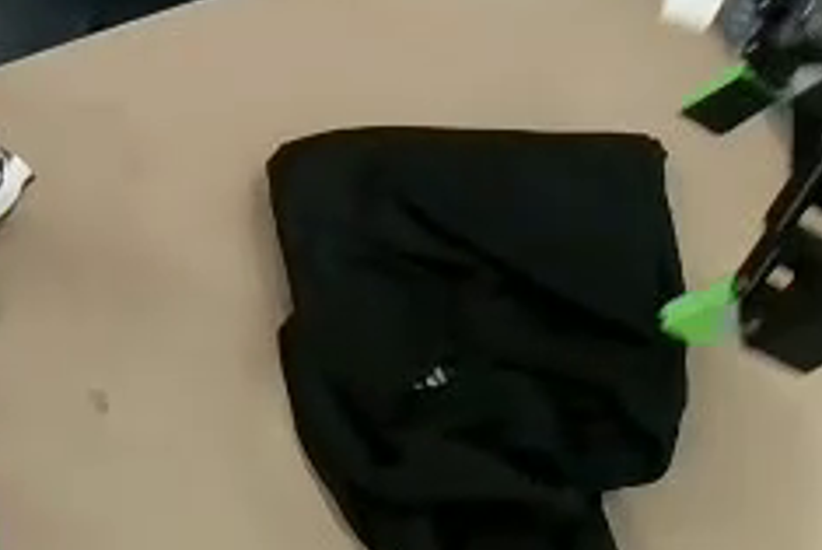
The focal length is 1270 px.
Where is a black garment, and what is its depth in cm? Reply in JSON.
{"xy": [484, 369], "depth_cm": 57.5}
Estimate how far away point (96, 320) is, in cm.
59.1
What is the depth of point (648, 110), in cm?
72.7
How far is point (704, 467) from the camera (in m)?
0.642
